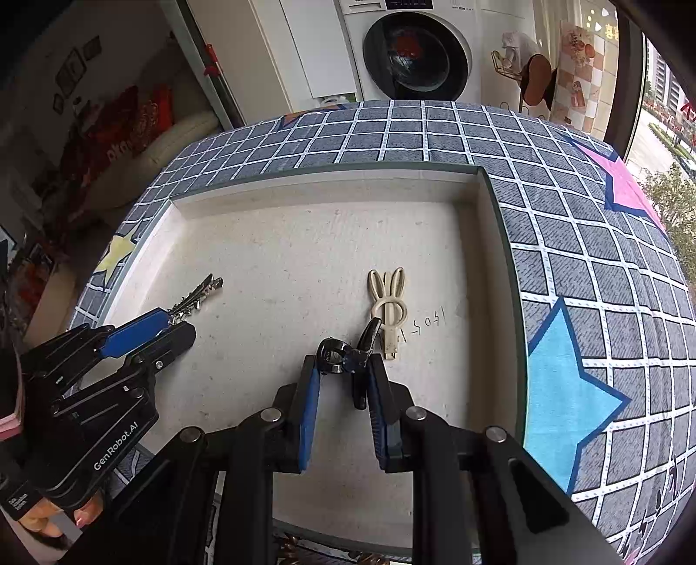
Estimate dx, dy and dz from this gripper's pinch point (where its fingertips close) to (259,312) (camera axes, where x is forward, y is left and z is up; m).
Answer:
(0.034, 0.052, 0.026)

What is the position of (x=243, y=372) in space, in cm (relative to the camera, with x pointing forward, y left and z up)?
(14.5, 5.7, -4.4)

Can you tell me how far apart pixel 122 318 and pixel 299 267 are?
0.176 m

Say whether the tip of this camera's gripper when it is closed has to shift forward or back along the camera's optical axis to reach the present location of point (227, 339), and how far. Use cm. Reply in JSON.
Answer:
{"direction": "forward", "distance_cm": 2.9}

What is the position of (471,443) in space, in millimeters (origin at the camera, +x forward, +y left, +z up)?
(62, -38, -43)

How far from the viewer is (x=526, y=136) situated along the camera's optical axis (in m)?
0.215

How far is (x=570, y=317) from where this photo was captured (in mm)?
118

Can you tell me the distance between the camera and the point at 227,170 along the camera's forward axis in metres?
0.292

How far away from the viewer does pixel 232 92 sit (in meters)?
0.781

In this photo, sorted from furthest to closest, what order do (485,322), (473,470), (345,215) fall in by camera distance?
(345,215) > (485,322) > (473,470)

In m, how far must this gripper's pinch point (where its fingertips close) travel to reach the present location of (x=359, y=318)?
0.032

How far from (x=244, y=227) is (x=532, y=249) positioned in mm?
222

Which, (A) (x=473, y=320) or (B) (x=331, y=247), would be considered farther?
(B) (x=331, y=247)

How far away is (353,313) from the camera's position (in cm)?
14.9

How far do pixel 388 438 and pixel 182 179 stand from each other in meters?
0.424

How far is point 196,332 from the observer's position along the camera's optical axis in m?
0.167

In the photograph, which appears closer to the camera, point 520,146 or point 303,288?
point 303,288

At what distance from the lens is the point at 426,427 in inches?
2.65

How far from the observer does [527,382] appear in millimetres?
81

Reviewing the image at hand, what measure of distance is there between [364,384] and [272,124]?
39.1 centimetres

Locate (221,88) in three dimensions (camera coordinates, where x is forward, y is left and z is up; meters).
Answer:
(0.802, 0.511, 0.895)

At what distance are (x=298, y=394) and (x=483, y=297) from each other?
11.1 centimetres

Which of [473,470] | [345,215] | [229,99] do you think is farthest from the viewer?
[229,99]

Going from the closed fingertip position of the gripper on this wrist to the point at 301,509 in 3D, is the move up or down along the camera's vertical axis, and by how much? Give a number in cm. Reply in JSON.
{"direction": "down", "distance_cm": 6.9}

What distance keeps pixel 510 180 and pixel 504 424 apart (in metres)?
0.199

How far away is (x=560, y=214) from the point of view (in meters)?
0.154

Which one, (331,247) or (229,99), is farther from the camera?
(229,99)
